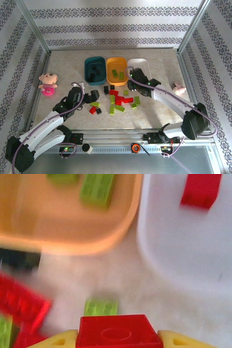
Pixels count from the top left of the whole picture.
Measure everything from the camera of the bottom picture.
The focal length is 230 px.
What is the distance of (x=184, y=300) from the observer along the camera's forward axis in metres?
0.23

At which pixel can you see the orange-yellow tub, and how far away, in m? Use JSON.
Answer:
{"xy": [31, 214], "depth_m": 0.267}

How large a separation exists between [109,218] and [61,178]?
7.0cm

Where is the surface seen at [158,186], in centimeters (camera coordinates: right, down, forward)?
(4.7, -8.4, 25.8)

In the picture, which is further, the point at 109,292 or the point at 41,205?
the point at 41,205

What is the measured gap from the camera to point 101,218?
0.26 metres

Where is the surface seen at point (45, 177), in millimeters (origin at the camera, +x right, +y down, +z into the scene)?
(-86, -101, 274)

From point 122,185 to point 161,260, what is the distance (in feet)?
0.32

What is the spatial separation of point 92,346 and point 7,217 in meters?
0.23

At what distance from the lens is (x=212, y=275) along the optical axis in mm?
234

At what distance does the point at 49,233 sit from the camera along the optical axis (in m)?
0.26

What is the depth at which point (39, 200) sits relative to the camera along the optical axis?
0.27m

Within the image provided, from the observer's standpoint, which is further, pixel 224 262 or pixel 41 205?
pixel 41 205

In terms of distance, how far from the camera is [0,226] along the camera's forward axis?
240mm

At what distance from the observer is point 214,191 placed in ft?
0.72

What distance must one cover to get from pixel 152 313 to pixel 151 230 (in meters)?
0.09

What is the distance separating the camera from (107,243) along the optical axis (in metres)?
0.19
